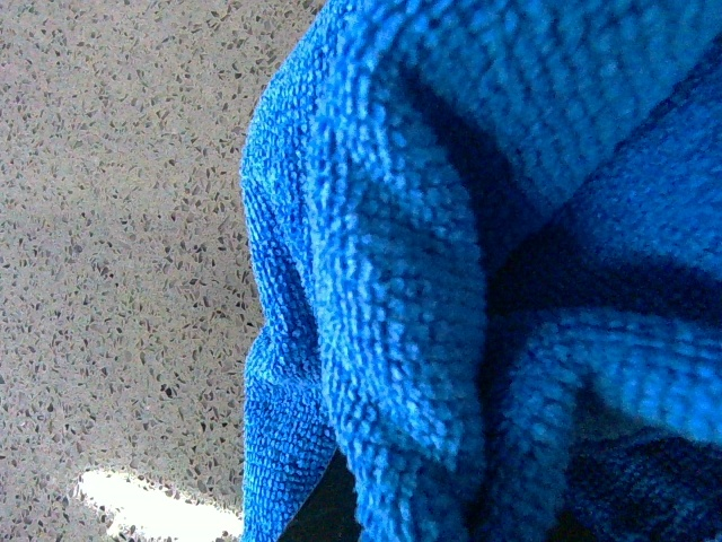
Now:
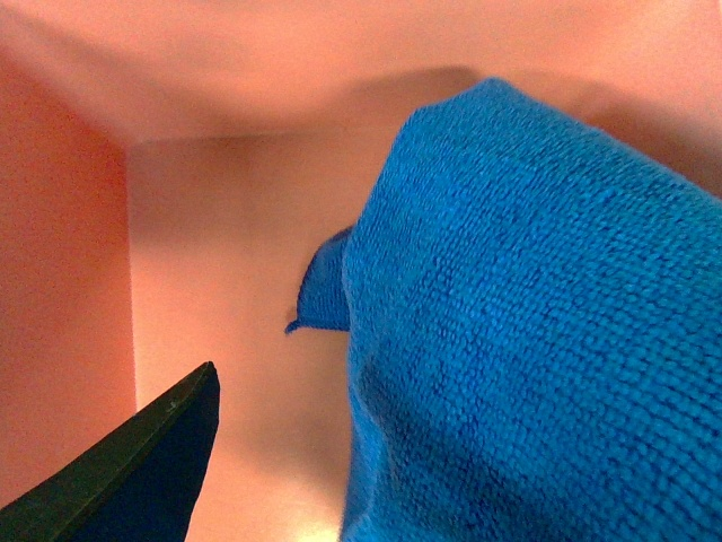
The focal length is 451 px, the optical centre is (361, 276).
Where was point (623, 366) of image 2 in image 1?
moved
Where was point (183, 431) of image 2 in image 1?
on the gripper
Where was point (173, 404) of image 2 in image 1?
on the gripper
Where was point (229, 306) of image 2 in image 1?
out of view
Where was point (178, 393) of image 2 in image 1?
on the gripper
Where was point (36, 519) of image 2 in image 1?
on the gripper
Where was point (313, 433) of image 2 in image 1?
out of view
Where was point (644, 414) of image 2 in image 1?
on the gripper
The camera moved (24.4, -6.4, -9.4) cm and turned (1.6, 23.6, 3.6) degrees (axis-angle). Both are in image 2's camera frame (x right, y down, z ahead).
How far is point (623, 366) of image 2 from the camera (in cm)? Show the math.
Match in image 1: it moved, so can't triangulate
Depth by eye: about 7.5 cm
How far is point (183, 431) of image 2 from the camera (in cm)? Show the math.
Match in image 1: it moves with the camera, so can't triangulate
Depth by eye: about 8.4 cm
